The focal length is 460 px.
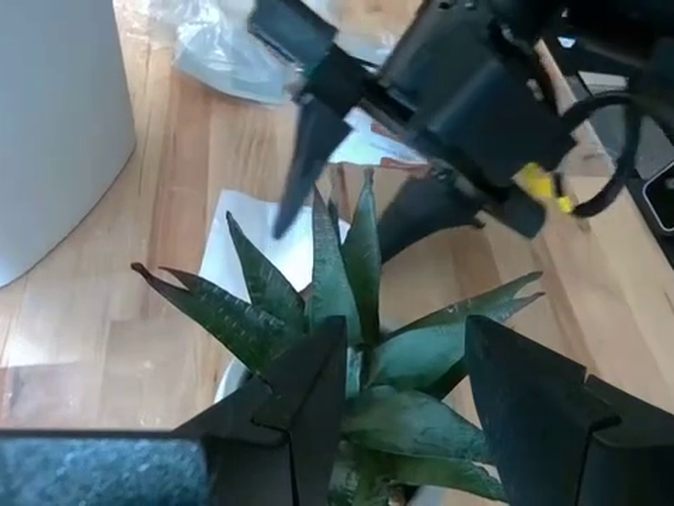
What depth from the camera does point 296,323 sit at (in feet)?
0.464

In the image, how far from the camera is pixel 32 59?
0.183 m

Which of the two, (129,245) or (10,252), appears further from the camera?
(129,245)

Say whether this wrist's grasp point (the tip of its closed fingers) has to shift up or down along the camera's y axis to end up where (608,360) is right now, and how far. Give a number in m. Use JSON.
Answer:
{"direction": "down", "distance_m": 0.044}

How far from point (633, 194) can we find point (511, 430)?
34.0cm

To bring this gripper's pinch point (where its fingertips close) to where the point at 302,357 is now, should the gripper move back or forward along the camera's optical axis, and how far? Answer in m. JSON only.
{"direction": "back", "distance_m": 0.027}

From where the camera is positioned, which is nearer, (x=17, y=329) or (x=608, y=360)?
(x=17, y=329)

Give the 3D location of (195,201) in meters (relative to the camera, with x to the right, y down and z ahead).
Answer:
(-0.083, -0.030, 0.274)

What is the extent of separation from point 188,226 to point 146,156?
2.33 inches

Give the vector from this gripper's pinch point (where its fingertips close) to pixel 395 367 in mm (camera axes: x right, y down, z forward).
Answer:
(1, 14, 25)

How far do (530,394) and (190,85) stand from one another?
321 millimetres

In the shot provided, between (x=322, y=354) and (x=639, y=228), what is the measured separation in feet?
1.102

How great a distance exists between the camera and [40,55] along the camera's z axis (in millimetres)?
186

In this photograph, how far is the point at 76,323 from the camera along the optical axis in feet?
0.734

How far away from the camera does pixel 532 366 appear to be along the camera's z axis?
7.5cm

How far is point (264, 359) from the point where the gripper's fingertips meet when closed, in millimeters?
44

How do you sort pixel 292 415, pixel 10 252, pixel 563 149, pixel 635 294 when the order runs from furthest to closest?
pixel 635 294 > pixel 10 252 > pixel 563 149 > pixel 292 415

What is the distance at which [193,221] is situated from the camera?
26.6cm

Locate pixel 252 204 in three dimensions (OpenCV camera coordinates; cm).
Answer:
(-5.1, -2.9, 27.9)

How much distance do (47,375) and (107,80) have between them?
5.71 inches

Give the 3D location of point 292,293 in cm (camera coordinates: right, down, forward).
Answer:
(-1.4, 1.3, 14.9)

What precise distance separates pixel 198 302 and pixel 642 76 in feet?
0.604

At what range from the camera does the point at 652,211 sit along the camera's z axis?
32.3cm

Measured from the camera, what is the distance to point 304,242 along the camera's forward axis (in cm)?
27.1

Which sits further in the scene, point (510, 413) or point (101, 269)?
point (101, 269)

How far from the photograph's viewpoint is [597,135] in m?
0.378

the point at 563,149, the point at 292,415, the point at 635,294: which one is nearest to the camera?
the point at 292,415
